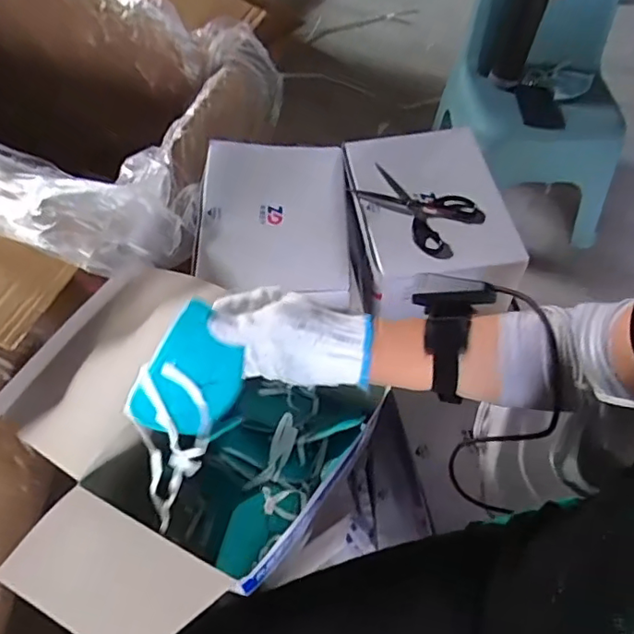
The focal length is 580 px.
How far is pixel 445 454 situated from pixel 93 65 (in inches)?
36.31

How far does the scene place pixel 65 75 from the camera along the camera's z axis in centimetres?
113.9

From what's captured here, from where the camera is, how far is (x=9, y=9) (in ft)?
3.42

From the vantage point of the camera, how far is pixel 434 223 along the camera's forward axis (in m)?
0.78

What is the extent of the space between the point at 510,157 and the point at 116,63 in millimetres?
846

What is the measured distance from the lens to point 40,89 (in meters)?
1.19

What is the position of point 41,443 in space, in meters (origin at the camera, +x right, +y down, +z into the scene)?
(-0.285, 0.131, 0.601)

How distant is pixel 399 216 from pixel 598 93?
1004 mm

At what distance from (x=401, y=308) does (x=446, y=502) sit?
0.27m

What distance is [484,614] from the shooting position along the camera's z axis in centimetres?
47.3

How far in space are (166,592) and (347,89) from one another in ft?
5.74

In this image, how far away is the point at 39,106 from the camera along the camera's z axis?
122.8 centimetres

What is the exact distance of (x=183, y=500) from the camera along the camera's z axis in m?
0.74

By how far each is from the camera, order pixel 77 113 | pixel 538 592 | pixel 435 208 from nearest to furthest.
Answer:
pixel 538 592, pixel 435 208, pixel 77 113

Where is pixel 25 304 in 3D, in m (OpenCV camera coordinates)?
(-0.330, -0.014, 0.664)

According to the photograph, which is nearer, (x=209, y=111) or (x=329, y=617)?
(x=329, y=617)

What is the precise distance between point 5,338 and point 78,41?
2.136ft

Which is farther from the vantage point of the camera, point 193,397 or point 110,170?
point 110,170

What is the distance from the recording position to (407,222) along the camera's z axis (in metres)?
0.79

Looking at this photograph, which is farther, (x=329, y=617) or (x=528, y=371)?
(x=329, y=617)

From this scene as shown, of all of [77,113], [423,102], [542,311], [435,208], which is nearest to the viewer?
[542,311]

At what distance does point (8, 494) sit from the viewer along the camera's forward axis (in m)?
0.67

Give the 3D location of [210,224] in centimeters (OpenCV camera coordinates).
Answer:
(-14.1, -12.2, 77.6)
